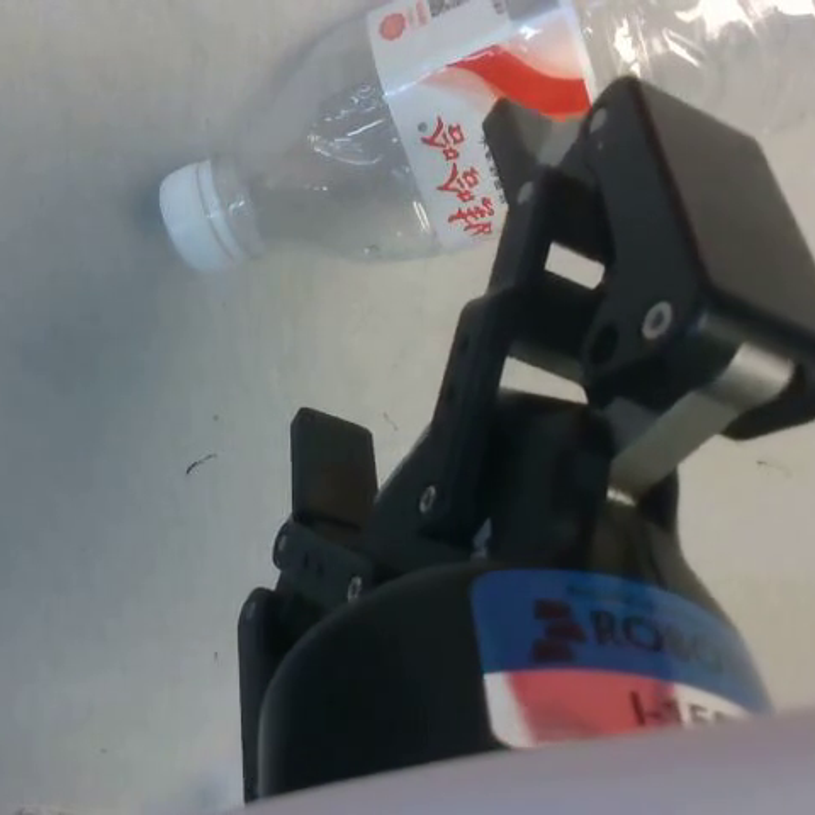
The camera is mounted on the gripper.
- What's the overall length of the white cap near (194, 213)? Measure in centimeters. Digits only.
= 3.1
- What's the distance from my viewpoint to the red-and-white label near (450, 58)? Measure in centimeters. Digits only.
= 25.6
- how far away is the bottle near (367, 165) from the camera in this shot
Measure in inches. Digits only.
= 10.6
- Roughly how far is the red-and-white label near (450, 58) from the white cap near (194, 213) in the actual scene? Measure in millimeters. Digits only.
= 82
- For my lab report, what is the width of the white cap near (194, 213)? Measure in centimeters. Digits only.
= 1.9
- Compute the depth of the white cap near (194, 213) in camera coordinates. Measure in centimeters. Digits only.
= 29.2
